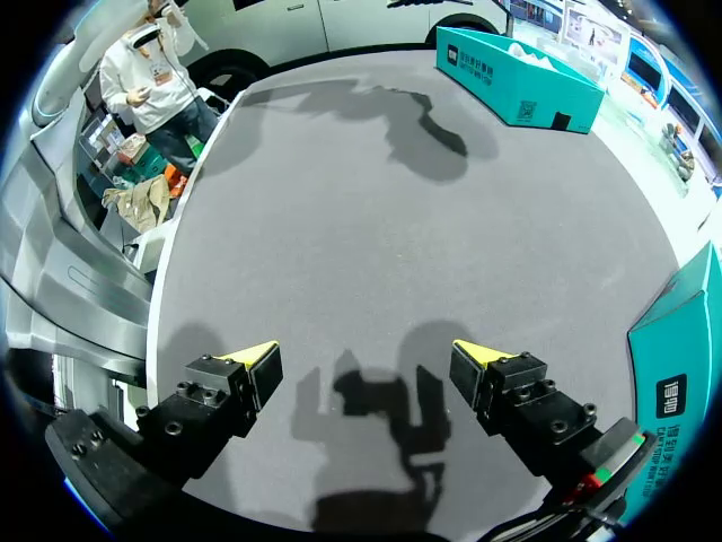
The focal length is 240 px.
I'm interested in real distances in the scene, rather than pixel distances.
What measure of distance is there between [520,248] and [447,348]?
139 mm

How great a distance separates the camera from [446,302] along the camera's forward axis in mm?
212

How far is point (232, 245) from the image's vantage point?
277mm

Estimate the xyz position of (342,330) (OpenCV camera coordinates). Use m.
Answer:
(-0.022, 0.065, 0.212)

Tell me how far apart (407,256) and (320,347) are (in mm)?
122

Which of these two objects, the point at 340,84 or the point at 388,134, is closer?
the point at 388,134

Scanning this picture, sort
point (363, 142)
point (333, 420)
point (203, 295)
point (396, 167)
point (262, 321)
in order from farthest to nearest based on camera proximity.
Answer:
point (363, 142) → point (396, 167) → point (203, 295) → point (262, 321) → point (333, 420)

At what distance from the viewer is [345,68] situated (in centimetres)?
56.1

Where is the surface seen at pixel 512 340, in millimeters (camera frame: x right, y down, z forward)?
(137, 75, 184)

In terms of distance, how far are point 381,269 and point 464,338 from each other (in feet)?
0.341

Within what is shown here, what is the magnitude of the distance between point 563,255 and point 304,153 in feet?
1.302

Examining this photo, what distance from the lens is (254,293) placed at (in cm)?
24.1

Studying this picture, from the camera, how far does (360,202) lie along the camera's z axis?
11.04 inches

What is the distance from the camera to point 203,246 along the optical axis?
0.286 m

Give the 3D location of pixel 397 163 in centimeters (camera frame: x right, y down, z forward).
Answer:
(4.3, -13.2, 30.7)

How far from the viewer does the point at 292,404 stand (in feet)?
0.599

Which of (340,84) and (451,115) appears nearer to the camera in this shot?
(451,115)

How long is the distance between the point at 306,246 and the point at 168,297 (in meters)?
0.229

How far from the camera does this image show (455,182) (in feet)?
0.920

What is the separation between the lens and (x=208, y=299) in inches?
9.63

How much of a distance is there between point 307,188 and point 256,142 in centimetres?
21.0

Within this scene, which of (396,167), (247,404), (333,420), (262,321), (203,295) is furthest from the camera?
(396,167)

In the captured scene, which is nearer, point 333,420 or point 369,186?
point 333,420
